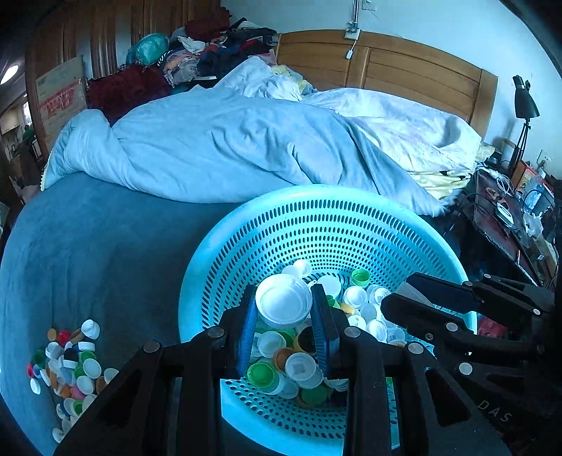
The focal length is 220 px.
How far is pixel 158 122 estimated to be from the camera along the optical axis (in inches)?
27.57

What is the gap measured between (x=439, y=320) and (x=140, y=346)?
1.154 feet

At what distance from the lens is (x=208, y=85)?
43.37 inches

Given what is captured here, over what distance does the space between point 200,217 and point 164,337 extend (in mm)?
274

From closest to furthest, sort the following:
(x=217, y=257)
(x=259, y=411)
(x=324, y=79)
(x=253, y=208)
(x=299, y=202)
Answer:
(x=259, y=411), (x=217, y=257), (x=253, y=208), (x=299, y=202), (x=324, y=79)

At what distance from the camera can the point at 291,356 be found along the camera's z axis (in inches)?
8.04

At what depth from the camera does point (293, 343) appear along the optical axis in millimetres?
226

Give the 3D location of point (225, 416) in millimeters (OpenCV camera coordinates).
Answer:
(-45, 142, 123)

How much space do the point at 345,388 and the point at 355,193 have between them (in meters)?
0.278

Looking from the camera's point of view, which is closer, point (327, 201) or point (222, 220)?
point (222, 220)

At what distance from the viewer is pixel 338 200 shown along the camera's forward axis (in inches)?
13.01

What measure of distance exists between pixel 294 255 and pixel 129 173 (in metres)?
0.493

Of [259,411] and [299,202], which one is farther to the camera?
[299,202]

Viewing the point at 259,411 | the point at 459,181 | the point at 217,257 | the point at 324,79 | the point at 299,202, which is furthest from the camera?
the point at 324,79

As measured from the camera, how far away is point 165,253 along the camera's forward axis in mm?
374

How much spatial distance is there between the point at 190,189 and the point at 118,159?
0.287 metres

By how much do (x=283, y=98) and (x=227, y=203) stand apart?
2.092ft

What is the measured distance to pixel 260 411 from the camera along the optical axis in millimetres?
148

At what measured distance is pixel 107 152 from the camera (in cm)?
47.4

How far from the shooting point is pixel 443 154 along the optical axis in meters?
0.429

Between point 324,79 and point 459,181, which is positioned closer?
point 459,181

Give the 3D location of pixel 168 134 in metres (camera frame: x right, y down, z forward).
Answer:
(-0.380, -0.346, 0.589)

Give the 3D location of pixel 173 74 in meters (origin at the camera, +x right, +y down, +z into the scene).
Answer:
(-0.810, -1.217, 1.114)
